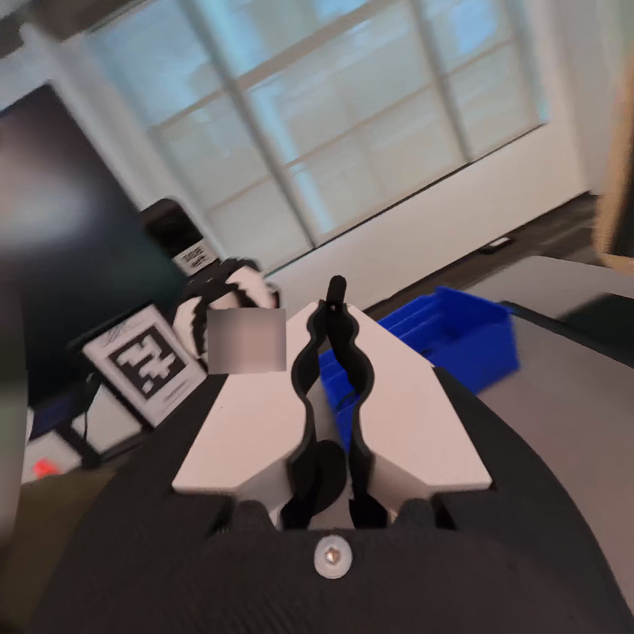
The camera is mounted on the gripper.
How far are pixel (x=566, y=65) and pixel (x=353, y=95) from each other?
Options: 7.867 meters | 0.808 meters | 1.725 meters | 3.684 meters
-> 1.725 meters
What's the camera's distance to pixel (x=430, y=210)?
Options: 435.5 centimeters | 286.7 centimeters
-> 286.7 centimeters
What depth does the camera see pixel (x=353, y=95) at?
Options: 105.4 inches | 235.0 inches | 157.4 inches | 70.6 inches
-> 105.4 inches
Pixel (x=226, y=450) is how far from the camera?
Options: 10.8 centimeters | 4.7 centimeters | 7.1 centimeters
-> 7.1 centimeters
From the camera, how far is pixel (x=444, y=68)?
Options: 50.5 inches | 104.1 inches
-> 104.1 inches
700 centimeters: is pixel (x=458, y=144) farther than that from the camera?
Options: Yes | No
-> No
